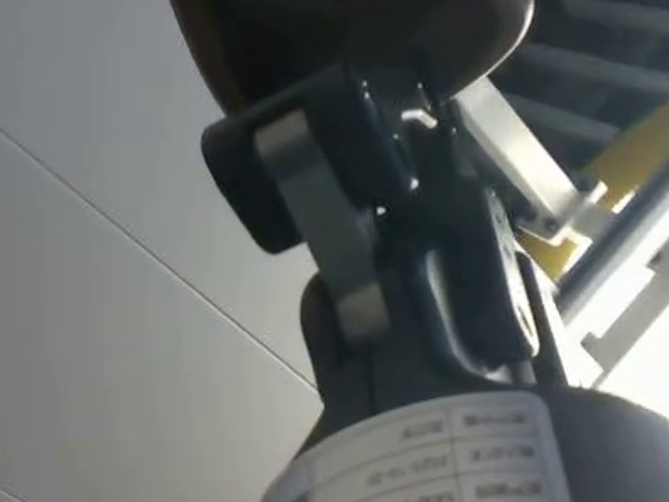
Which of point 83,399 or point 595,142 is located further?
point 595,142

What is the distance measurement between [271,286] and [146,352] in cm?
21.8

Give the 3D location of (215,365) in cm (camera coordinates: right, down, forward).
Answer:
(-18.5, 17.9, 158.6)

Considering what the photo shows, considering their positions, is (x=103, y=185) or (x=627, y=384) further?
(x=627, y=384)

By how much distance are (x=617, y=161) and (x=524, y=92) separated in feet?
1.410

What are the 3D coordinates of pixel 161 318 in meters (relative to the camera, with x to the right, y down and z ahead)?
(-0.259, 0.101, 1.526)

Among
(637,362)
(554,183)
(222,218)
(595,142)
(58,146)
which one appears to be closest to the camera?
(58,146)

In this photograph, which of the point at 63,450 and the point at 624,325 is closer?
the point at 63,450

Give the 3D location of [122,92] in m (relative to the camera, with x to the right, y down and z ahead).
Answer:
(-0.296, -0.222, 1.417)

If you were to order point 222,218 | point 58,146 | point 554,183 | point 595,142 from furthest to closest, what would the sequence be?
point 595,142 → point 554,183 → point 222,218 → point 58,146

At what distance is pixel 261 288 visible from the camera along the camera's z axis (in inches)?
62.55

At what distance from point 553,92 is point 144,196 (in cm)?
119.6

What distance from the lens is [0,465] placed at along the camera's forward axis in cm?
145.8

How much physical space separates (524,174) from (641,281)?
1.102 feet

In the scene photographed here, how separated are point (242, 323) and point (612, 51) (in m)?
1.169

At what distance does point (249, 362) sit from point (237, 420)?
96 millimetres

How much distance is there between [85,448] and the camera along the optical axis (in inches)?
59.64

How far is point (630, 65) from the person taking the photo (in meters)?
2.250

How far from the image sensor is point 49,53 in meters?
1.363

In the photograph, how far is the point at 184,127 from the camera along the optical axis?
146.8 cm

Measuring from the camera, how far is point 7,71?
4.413 feet

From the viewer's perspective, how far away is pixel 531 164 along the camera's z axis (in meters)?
1.943

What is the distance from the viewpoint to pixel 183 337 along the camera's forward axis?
155.1cm
